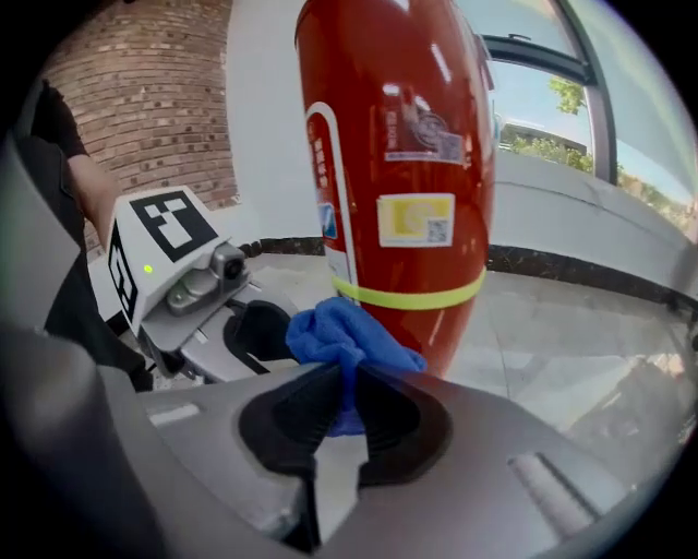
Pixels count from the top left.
Query: How far off is pixel [390, 304] from whoever took this picture? Report lengths in centimeters. Just the number.
Result: 9.0
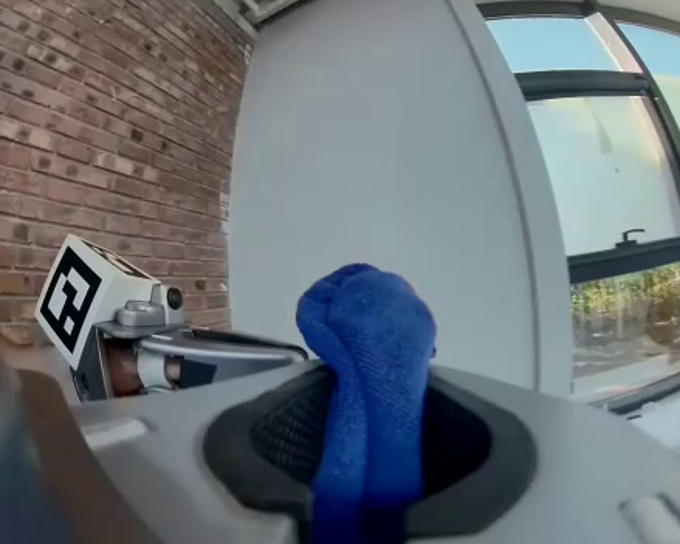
Query: How far off is pixel [264, 174] from whoever took this picture? Report lengths in centimeters. Just the number.
Result: 86.7
